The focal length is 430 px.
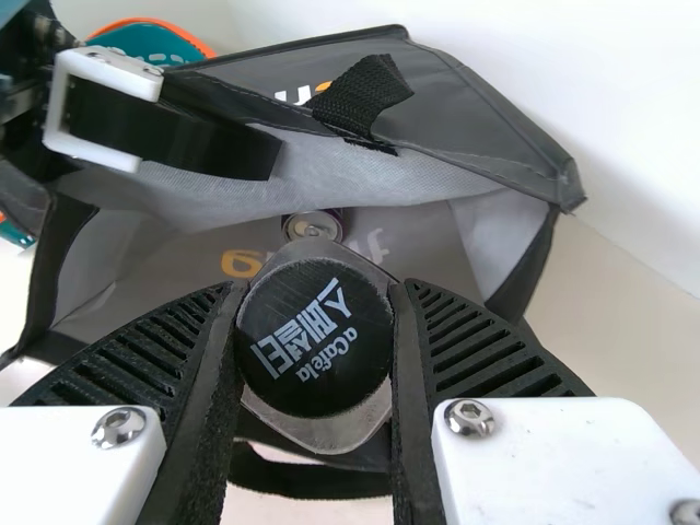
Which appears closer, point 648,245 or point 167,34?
point 648,245

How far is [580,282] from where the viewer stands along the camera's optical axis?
402mm

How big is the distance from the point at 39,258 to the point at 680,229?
0.438 metres

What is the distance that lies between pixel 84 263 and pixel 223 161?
8.8cm

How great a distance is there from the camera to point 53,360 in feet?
0.607

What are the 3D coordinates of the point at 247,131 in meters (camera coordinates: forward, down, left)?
(0.201, -0.061, 0.048)

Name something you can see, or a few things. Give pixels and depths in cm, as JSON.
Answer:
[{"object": "black cap", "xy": [315, 338], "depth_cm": 9.9}, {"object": "can", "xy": [313, 224], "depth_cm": 38.5}]

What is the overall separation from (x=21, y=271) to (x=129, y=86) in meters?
0.458

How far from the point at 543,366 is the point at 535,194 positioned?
0.096 m

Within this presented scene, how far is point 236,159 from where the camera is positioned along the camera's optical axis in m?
0.199

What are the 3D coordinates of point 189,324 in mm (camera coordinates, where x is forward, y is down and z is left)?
(97, 14, 36)

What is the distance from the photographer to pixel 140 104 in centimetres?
16.4

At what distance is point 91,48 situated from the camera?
0.167m

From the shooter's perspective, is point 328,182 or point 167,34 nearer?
point 328,182

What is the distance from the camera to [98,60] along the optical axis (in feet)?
0.506

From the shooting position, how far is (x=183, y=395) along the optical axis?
2.99 inches

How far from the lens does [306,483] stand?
346 mm
